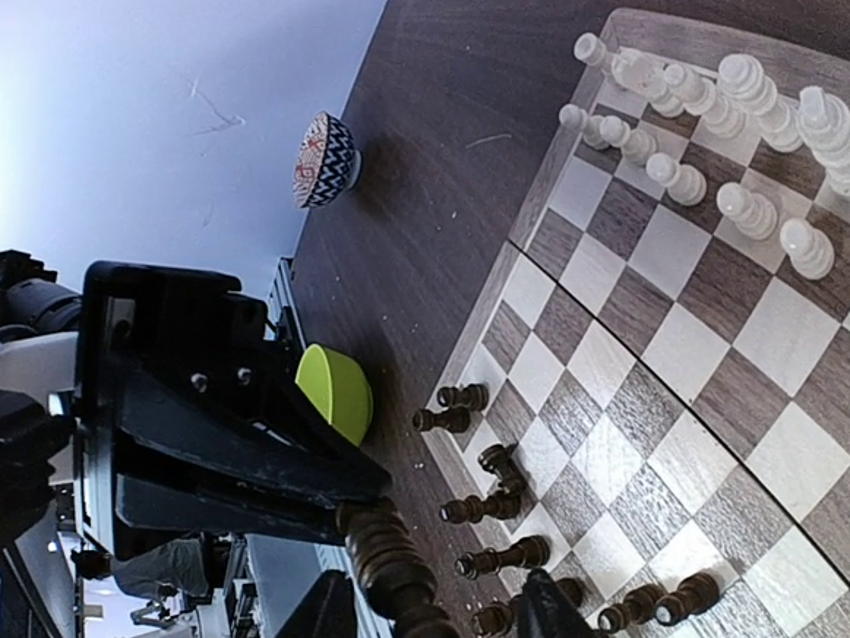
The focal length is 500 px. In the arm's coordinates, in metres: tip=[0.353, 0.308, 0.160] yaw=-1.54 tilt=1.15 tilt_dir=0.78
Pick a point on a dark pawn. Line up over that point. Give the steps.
Dark pawn: at (697, 593)
Where the gripper would land: (433, 591)
Gap right in the picture ≈ -0.001 m
Gap up in the picture ≈ -0.024 m
Picture right, in the arm's axes = (cos(yaw), sin(yaw)) = (cos(-1.54), sin(-1.54)) = (0.031, -1.000)
Picture up, in the arm's axes = (-sin(yaw), cos(yaw)) = (1.000, 0.031)
Move = gap right × picture right + gap up × picture up = -0.001 × (0.031, -1.000) + (-0.024) × (1.000, 0.031) = (-0.024, 0.000) m
Target = tip + move = (0.353, 0.308) + (-0.024, 0.000) = (0.329, 0.308) m
Distance to move = √((-0.024)² + 0.000²) = 0.024 m
Lined up before the move (within 0.02 m)? 0.024 ≥ 0.02, so no
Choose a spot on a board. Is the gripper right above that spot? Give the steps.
Board: at (689, 391)
Where the gripper would land: (433, 591)
Gap right in the picture ≈ -0.001 m
Gap up in the picture ≈ 0.051 m
Picture right, in the arm's axes = (cos(yaw), sin(yaw)) = (cos(-1.54), sin(-1.54)) = (0.031, -1.000)
Picture up, in the arm's axes = (-sin(yaw), cos(yaw)) = (1.000, 0.031)
Move = gap right × picture right + gap up × picture up = -0.001 × (0.031, -1.000) + 0.051 × (1.000, 0.031) = (0.051, 0.003) m
Target = tip + move = (0.353, 0.308) + (0.051, 0.003) = (0.404, 0.311) m
Distance to move = √(0.051² + 0.003²) = 0.051 m
Lined up (within 0.02 m)? 0.051 ≥ 0.02, so no
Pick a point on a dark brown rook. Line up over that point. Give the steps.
Dark brown rook: at (501, 505)
Where the gripper would land: (433, 591)
Gap right in the picture ≈ -0.108 m, ignoring height (the point only appears right of the landing spot because of the viewpoint)
Gap up in the picture ≈ 0.011 m
Picture right, in the arm's axes = (cos(yaw), sin(yaw)) = (cos(-1.54), sin(-1.54)) = (0.031, -1.000)
Picture up, in the arm's axes = (-sin(yaw), cos(yaw)) = (1.000, 0.031)
Move = gap right × picture right + gap up × picture up = -0.108 × (0.031, -1.000) + 0.011 × (1.000, 0.031) = (0.008, 0.108) m
Target = tip + move = (0.353, 0.308) + (0.008, 0.108) = (0.361, 0.416) m
Distance to move = √(0.008² + 0.108²) = 0.108 m
Lined up before the move (within 0.02 m)? 0.108 ≥ 0.02, so no
